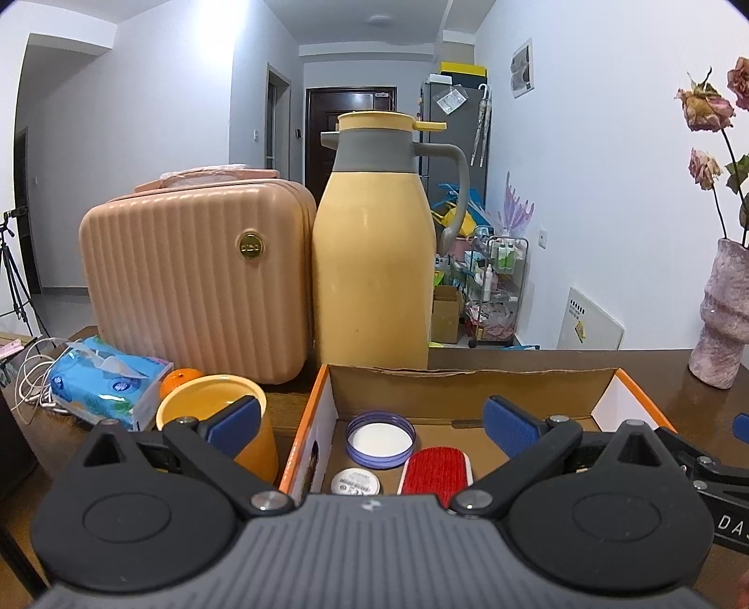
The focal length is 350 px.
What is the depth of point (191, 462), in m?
0.070
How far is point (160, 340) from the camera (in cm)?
37.1
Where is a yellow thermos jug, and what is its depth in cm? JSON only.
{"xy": [373, 233], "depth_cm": 33.3}
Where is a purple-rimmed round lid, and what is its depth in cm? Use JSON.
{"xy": [380, 441], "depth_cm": 32.0}
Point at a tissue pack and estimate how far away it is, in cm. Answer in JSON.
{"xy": [97, 381], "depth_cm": 27.7}
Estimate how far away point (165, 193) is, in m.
0.316
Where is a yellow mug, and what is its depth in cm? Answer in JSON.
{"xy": [204, 396], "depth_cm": 28.8}
